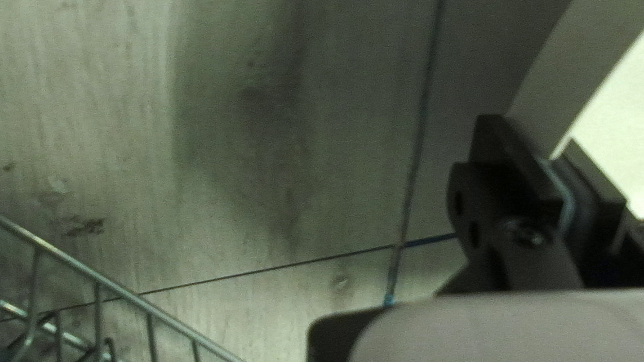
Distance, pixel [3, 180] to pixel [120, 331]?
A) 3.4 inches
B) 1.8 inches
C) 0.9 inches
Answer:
A
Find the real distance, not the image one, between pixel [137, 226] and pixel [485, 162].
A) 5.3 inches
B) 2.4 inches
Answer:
A
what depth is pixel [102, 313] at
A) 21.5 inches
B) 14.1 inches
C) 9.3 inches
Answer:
C
